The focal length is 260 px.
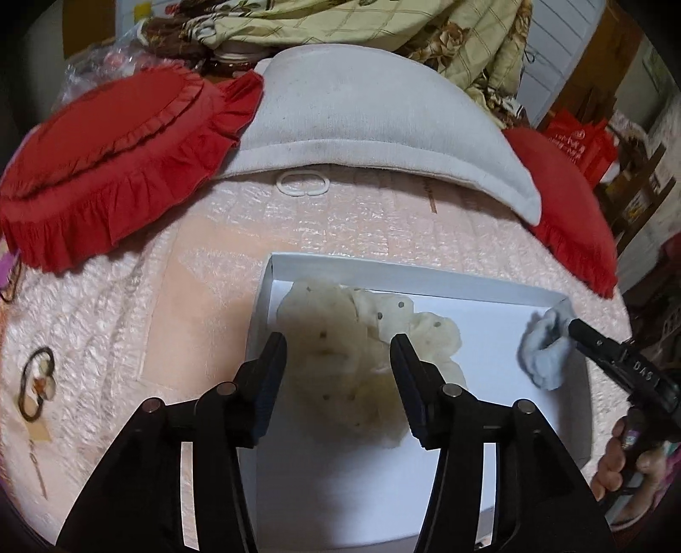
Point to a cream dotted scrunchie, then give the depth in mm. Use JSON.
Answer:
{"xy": [366, 340], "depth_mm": 151}

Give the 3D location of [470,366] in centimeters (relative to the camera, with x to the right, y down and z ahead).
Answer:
(11.0, 7.3, 18.9)

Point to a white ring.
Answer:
(301, 184)

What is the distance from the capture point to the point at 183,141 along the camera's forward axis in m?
0.166

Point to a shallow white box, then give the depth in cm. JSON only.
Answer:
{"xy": [476, 289], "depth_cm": 20.9}

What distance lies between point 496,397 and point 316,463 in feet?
0.515

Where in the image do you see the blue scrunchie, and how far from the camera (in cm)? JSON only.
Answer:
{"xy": [545, 353], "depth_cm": 17.2}

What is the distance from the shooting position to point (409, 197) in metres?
0.275

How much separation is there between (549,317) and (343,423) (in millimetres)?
230

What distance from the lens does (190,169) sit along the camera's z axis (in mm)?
170

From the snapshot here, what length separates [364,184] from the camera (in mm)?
269

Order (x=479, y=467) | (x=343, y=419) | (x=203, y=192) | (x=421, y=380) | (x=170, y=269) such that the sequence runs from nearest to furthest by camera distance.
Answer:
1. (x=479, y=467)
2. (x=421, y=380)
3. (x=343, y=419)
4. (x=170, y=269)
5. (x=203, y=192)

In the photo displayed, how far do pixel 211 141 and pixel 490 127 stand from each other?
310 mm

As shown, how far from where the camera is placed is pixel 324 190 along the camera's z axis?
25.0 centimetres

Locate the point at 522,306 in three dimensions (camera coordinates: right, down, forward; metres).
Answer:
(0.204, 0.031, 0.235)

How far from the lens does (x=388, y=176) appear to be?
286 mm

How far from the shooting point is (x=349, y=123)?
0.688ft

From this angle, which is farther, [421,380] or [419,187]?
[419,187]

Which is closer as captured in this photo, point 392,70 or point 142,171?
point 142,171

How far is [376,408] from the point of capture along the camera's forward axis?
0.445ft

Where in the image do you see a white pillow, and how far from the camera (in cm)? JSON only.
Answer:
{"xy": [366, 110], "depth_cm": 20.9}

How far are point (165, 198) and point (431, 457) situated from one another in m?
0.273
